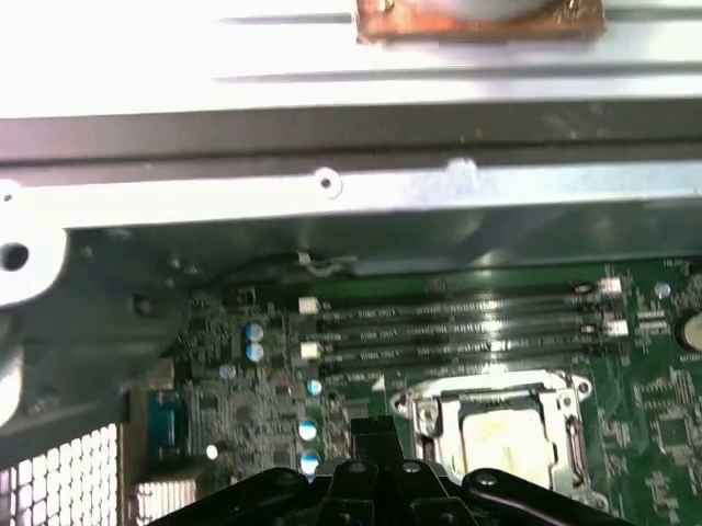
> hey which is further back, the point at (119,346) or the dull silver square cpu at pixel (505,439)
the dull silver square cpu at pixel (505,439)
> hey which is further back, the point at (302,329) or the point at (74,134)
the point at (302,329)
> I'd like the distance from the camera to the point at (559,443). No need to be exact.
roughly 21 cm
